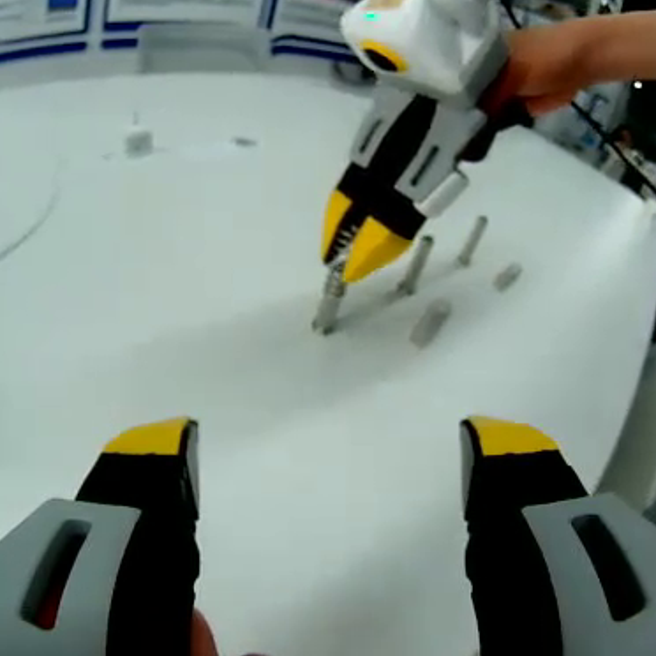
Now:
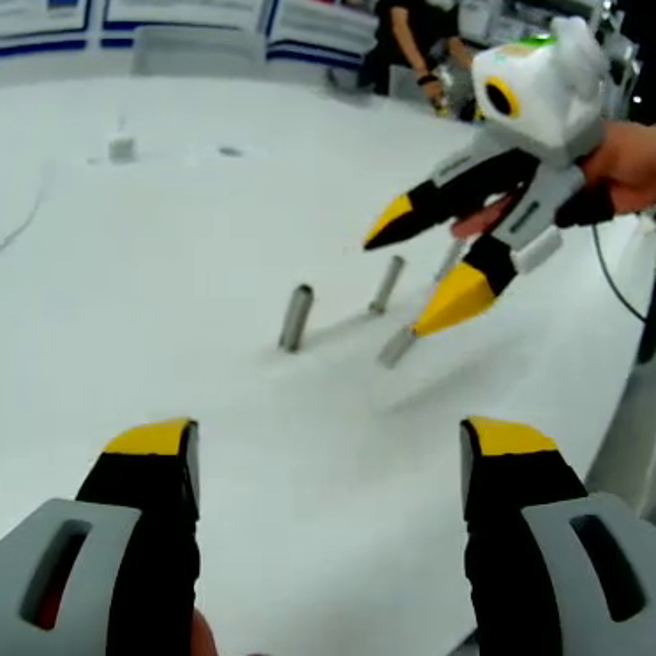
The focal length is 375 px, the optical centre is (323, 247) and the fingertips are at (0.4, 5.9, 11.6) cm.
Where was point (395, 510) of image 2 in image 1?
[401, 505]
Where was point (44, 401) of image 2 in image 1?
[55, 400]
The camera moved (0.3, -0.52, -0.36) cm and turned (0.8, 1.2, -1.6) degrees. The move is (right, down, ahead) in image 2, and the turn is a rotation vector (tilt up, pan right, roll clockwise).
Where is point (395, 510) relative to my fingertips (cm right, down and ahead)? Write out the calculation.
Match in image 1: (401, 505)
Lens distortion: too large to triangulate
Estimated depth ~ 18.1 cm
Right of the camera ~ 4.3 cm
Down from the camera ~ 15.7 cm
From the fingertips = (right, down, depth) - fingertips = (4.3, 15.7, 18.1) - (0.4, 5.9, 11.6) = (3.9, 9.8, 6.5) cm
Would closing now pinch that exact spot? no
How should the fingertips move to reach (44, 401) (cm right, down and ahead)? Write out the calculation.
Match in image 1: (55, 400)
Lens distortion: too large to triangulate
Estimated depth ~ 17.3 cm
Right of the camera ~ -17.5 cm
Down from the camera ~ 9.7 cm
From the fingertips = (right, down, depth) - fingertips = (-17.5, 9.7, 17.3) - (0.4, 5.9, 11.6) = (-17.9, 3.8, 5.7) cm
Would closing now pinch that exact spot? no
